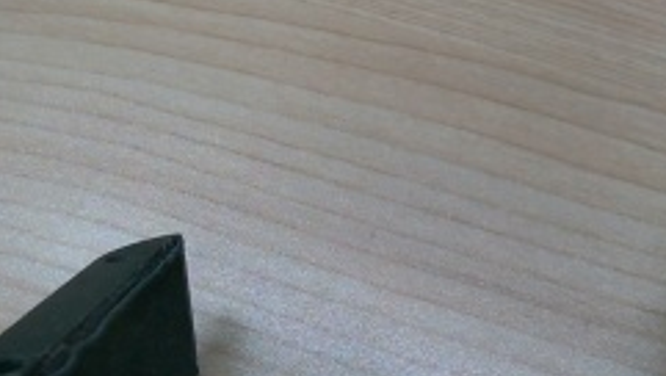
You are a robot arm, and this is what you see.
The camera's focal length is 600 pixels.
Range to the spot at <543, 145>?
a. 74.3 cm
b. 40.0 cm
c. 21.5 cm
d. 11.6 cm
d.
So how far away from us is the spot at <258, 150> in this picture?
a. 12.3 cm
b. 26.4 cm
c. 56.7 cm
a.
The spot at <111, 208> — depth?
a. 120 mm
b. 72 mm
a.
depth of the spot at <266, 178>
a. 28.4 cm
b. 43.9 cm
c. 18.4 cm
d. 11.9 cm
d.
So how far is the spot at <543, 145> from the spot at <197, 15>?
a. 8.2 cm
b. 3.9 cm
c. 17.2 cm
a.
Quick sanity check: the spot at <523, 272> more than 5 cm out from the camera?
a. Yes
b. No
a.
